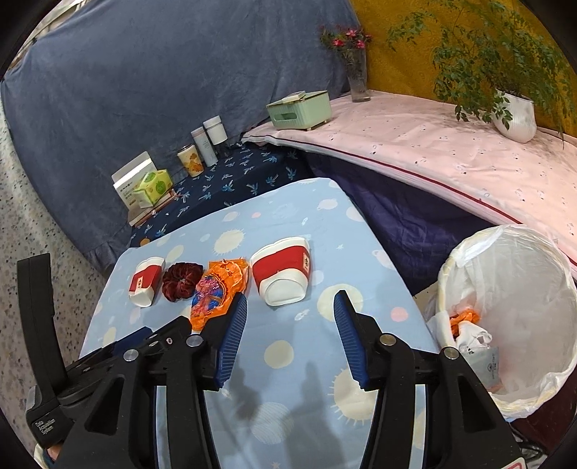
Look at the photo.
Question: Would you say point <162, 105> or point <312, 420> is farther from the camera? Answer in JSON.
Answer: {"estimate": "point <162, 105>"}

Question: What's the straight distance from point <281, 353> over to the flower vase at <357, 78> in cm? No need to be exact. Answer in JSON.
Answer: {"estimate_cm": 114}

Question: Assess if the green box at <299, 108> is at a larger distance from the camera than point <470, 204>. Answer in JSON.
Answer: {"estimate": true}

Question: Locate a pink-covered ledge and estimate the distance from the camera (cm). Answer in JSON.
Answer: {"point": [433, 152], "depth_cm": 36}

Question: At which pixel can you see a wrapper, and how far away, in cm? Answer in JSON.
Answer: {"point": [216, 289], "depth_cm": 31}

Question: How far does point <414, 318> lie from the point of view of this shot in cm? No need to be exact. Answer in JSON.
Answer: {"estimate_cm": 20}

